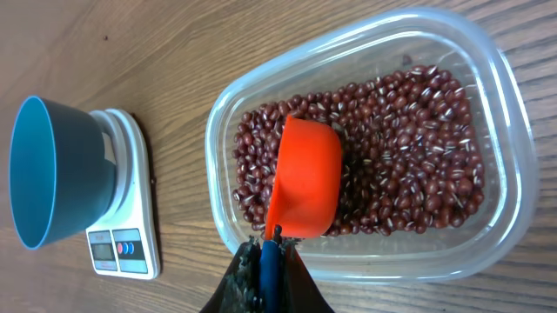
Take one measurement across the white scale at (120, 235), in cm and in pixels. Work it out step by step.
Physical size ≈ 21.1 cm
Opposite edges: (108, 110), (126, 276)
Apparent size = √((126 − 108)² + (276 − 110)²) = 167 px
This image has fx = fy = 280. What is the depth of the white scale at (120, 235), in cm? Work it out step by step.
Depth = focal length × physical size / apparent size = 280 × 21.1 / 167 = 35.4 cm
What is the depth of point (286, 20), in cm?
24.0
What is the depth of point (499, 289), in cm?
15.3
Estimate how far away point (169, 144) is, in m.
0.332
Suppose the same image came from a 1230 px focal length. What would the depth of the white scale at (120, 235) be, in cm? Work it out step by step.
Depth = focal length × physical size / apparent size = 1230 × 21.1 / 167 = 155.4 cm
